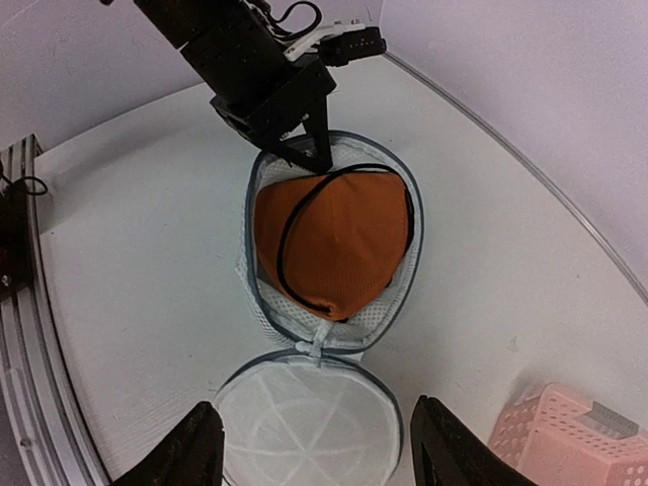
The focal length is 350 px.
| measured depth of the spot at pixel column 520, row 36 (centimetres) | 44 |
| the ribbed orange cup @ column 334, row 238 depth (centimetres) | 27 |
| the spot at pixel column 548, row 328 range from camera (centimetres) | 35 |
